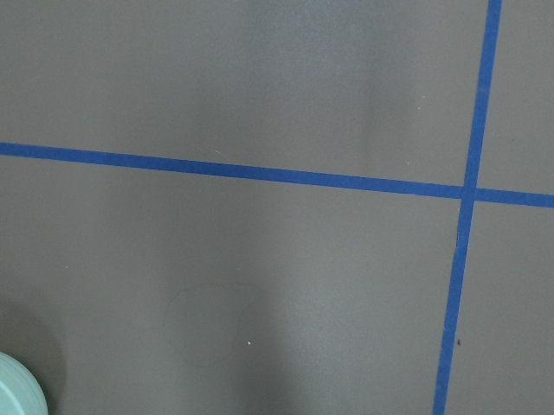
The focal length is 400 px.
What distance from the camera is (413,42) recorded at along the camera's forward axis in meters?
0.302

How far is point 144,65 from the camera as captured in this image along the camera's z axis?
311 mm

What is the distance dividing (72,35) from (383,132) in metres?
0.254

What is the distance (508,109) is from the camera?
30.3cm

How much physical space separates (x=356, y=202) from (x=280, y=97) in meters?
0.101

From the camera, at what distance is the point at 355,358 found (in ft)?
1.062

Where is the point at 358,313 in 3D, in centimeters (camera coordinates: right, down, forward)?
(6.5, 8.6, 32.1)

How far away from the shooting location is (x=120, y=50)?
311mm

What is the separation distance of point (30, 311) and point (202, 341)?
0.478 ft

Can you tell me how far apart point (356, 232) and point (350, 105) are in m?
0.099

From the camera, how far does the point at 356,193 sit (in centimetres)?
31.3

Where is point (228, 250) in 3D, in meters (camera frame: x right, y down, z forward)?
(-0.039, 0.036, 0.320)

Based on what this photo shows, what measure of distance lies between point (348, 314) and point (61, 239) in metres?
0.240

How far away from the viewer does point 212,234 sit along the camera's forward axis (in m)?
0.320

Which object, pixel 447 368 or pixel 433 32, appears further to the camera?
pixel 447 368

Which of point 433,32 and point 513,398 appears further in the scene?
point 513,398

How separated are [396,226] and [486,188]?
0.244ft

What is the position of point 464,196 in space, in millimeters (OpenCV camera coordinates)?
(145, -7, 310)

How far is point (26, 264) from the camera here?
32.7 centimetres

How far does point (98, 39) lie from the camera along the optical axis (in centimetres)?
31.1
